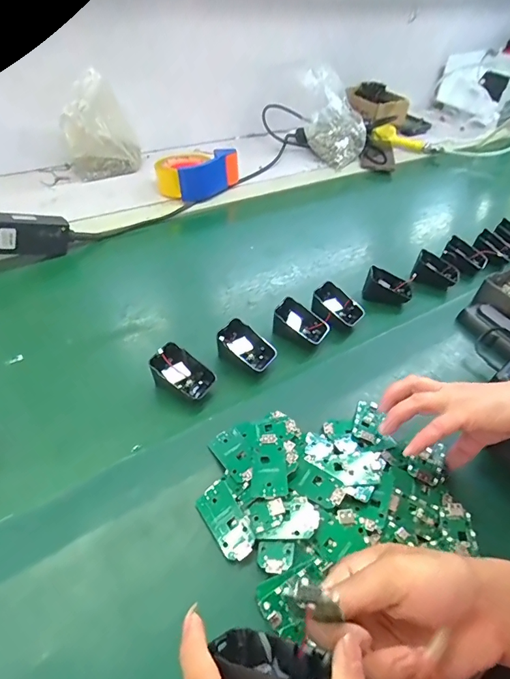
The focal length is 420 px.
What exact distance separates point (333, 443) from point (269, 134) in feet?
2.741

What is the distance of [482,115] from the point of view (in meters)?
1.195

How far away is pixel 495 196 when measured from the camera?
1.219 m

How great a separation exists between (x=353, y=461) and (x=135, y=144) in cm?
76.4

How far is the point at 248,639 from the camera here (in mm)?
254

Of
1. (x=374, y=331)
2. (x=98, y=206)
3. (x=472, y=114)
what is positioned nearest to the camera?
(x=374, y=331)

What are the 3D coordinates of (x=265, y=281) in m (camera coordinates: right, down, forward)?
(0.015, -0.089, 0.645)

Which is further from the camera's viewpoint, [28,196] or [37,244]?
[28,196]

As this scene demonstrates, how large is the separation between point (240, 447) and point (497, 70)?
5.084 feet

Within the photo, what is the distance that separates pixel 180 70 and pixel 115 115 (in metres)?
0.398

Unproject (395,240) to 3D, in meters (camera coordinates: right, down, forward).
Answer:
(0.353, -0.250, 1.064)

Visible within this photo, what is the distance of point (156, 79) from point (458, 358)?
3.476 ft

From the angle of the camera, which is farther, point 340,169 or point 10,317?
point 340,169

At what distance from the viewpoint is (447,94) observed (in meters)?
1.309

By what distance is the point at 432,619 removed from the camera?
243 millimetres

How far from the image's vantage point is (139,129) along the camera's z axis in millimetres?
1218

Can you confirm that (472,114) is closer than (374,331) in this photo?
No

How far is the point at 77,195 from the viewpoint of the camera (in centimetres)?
76.1

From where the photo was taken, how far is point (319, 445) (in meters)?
0.429

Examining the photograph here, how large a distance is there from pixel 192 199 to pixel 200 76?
0.517 meters

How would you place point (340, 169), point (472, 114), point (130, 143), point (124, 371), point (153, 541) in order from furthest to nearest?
point (472, 114) > point (340, 169) > point (130, 143) > point (124, 371) > point (153, 541)

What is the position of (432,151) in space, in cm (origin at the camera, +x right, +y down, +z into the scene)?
(45.6, -48.2, 108.5)

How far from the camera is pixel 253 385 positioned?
505 millimetres
